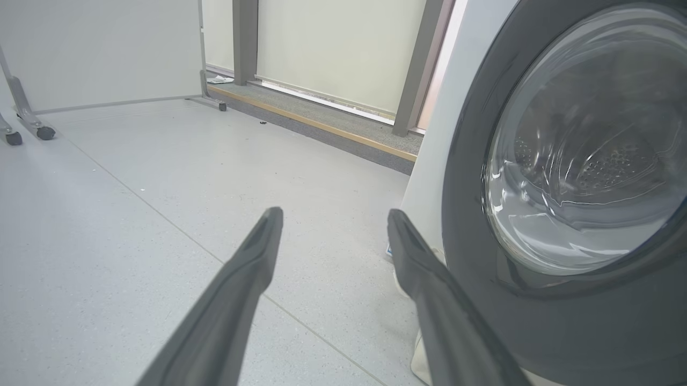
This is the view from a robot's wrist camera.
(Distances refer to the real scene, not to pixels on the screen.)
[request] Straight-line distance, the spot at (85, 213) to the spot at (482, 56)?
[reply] Best guess: 111.0 cm.
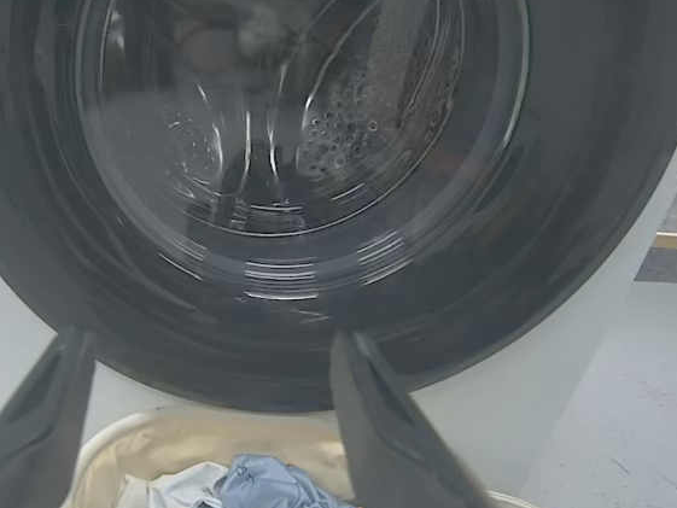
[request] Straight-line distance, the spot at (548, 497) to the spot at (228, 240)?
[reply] Best guess: 56.4 cm.
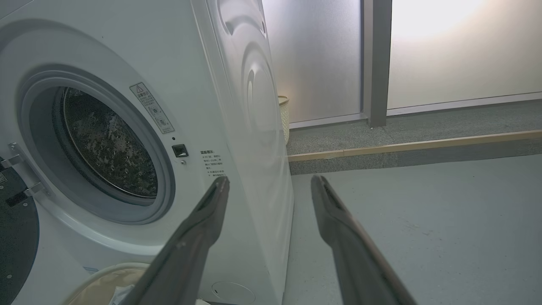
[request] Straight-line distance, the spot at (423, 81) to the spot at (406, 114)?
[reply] Best guess: 19.8 cm.
